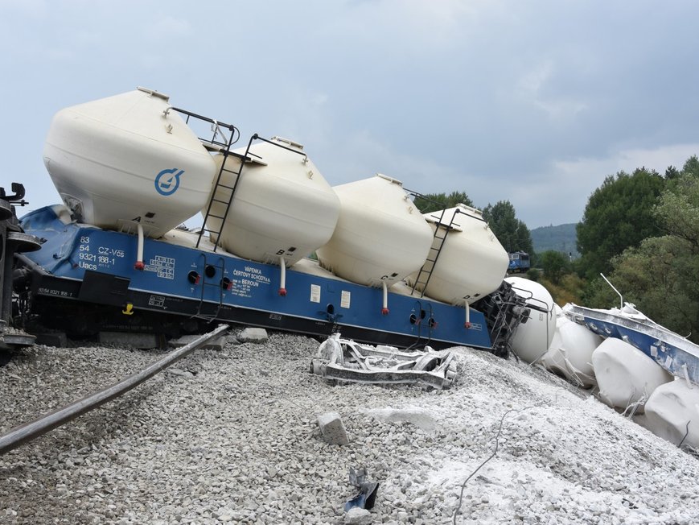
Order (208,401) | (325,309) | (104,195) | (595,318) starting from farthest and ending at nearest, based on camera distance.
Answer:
1. (595,318)
2. (325,309)
3. (104,195)
4. (208,401)

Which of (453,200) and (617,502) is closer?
(617,502)

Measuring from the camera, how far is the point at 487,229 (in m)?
15.7

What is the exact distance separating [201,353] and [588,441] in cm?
548

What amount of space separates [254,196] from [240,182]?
1.11ft

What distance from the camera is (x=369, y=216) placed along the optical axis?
42.7 feet

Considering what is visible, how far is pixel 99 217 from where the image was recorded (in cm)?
1011

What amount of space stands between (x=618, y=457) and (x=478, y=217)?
9.49 m

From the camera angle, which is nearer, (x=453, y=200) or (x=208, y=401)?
(x=208, y=401)

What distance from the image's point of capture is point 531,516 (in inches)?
197

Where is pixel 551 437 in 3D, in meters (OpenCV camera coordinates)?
(1.99, 1.72, 6.70)

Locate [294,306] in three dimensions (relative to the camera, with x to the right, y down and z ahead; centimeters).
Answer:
(-98, 79, 1225)

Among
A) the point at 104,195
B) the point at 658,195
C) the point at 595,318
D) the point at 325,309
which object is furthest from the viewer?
the point at 658,195

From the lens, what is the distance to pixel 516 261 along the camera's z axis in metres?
38.1

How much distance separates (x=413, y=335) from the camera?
14.1 meters

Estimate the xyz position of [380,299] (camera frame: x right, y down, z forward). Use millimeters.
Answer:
(613, 734, 13645)

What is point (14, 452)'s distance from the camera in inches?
210

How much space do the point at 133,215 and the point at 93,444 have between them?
5057 mm

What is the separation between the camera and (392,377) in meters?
8.76

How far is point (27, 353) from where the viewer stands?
25.8ft

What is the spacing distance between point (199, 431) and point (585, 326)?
12.7 m

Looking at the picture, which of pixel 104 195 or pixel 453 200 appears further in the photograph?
pixel 453 200

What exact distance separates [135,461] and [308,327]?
679 cm
